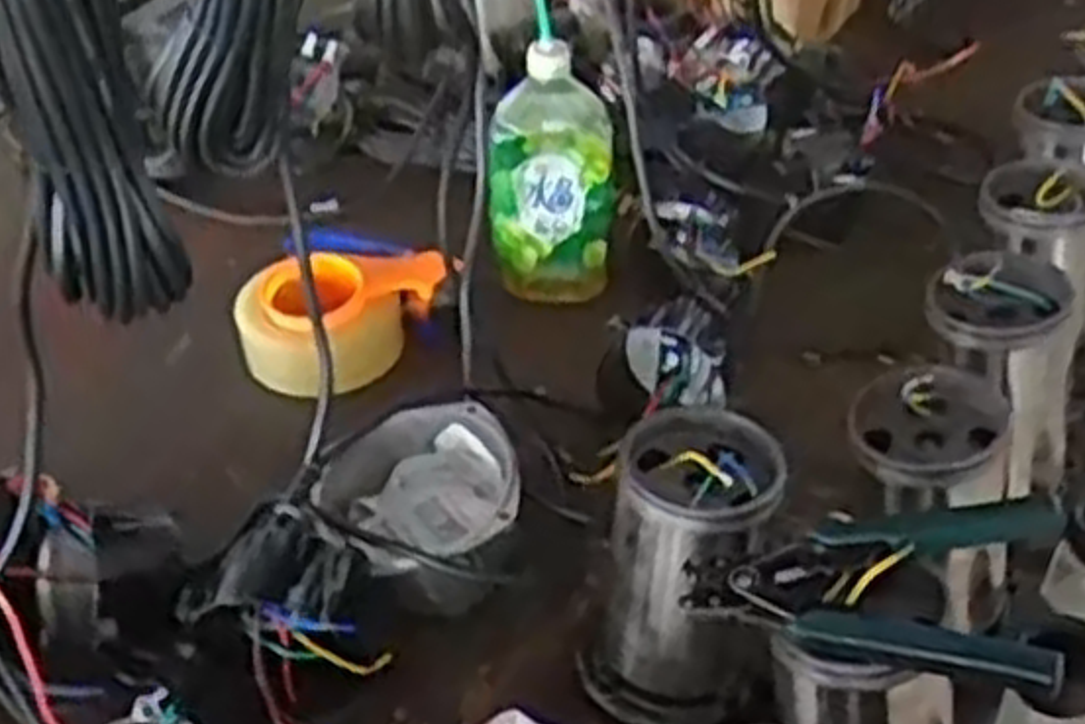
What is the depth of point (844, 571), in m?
0.655
